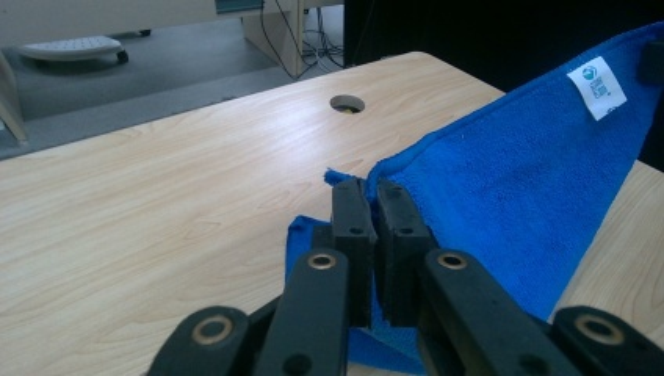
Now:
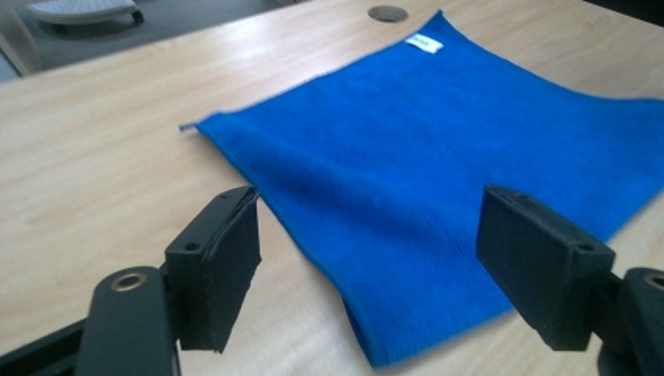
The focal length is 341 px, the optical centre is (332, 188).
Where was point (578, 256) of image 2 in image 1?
on the gripper
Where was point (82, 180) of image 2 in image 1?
[52, 272]
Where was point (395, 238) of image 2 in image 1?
hidden
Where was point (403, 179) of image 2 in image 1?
hidden
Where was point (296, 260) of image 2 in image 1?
hidden
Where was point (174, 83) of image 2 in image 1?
[148, 170]
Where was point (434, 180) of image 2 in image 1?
hidden
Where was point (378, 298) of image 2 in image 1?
out of view
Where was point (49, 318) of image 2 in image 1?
out of view
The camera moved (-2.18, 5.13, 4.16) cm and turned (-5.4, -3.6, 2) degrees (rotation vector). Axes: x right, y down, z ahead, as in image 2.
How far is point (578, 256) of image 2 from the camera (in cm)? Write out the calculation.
Same point in image 1: it moves with the camera, so can't triangulate
Depth ~ 6.5 cm
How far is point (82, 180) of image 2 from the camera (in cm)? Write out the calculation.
Same point in image 1: (52, 272)
Lens distortion: small
Corrected for the turn = (52, 272) rotated by (5.4, 3.6, -2) degrees = (93, 244)
Disparity in y = 244 - 180 = 64 px
Pixels from centre = 244 - 188 = 56 px
Depth = (focal length * move down - pixels from centre * move ahead) / disparity = (341 * 5.13 - 56 * 4.16) / 64 = (1749.33 - 232.96) / 64 = 1516.37 / 64 = 23.7 cm
